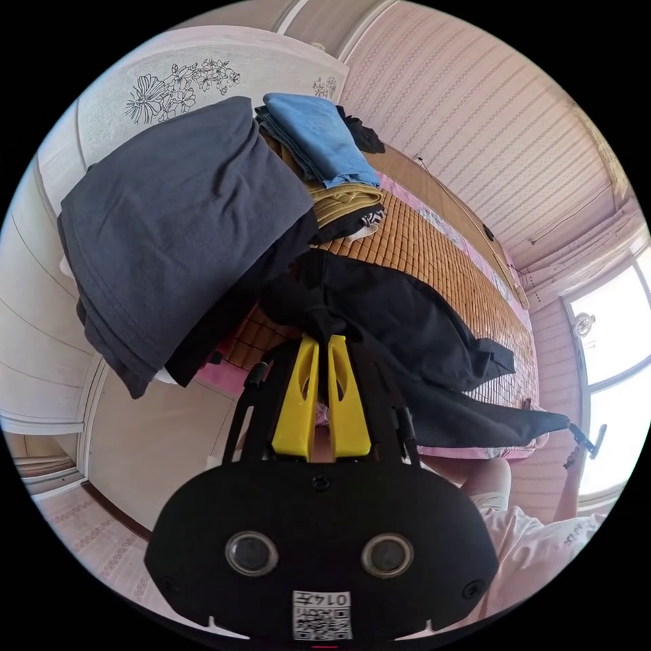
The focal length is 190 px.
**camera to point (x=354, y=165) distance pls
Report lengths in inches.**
11.9 in from the camera.

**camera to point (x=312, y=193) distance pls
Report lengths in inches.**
12.5 in from the camera.

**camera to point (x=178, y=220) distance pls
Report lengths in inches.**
5.6 in from the camera.

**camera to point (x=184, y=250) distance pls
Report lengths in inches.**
5.9 in from the camera.

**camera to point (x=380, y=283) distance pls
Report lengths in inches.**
17.5 in from the camera.

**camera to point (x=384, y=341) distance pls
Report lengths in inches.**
15.9 in from the camera.

